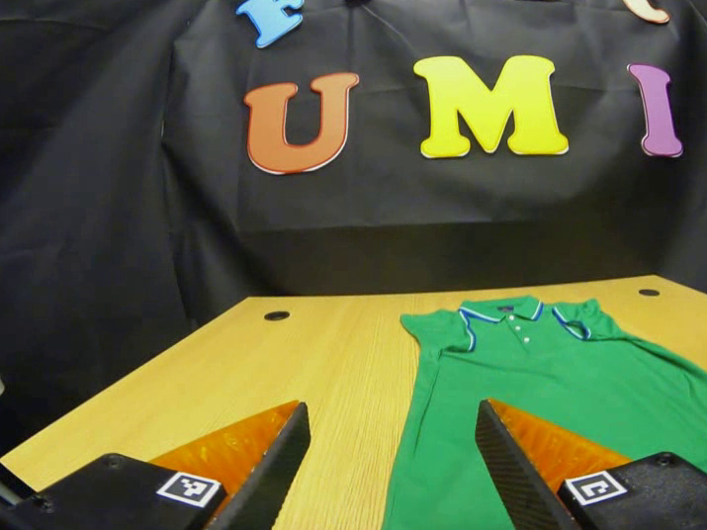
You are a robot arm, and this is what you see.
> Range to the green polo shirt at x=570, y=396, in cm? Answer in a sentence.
In this image, the depth of the green polo shirt at x=570, y=396 is roughly 26.0 centimeters.
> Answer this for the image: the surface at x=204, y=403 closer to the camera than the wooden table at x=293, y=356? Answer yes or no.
Yes
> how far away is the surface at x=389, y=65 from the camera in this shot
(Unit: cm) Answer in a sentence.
The distance from the camera to the surface at x=389, y=65 is 61.6 centimeters.
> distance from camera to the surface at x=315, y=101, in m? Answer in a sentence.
The estimated depth of the surface at x=315, y=101 from the camera is 0.676 meters.
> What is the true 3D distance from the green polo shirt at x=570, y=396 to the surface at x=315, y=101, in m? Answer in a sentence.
The straight-line distance between the green polo shirt at x=570, y=396 and the surface at x=315, y=101 is 0.817 meters.
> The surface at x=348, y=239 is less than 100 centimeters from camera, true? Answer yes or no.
Yes
